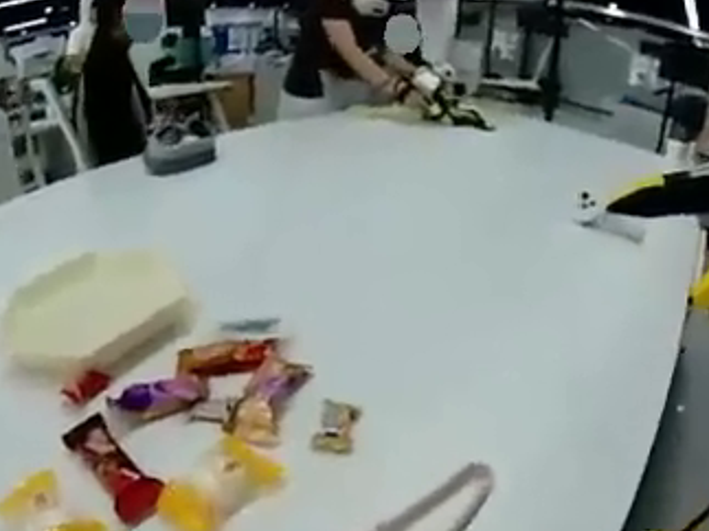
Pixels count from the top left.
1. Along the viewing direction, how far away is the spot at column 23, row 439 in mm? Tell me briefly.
About 279 mm.
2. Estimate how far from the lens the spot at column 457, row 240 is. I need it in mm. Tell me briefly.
Estimated at 606 mm.
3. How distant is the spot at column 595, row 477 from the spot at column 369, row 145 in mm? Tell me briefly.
~949 mm
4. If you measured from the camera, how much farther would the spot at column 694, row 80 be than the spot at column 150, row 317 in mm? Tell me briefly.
2553 mm, approximately.
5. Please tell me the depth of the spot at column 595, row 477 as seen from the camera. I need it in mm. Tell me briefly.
Roughly 263 mm from the viewpoint.
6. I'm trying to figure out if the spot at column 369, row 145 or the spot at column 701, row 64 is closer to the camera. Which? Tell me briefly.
I'd say the spot at column 369, row 145.
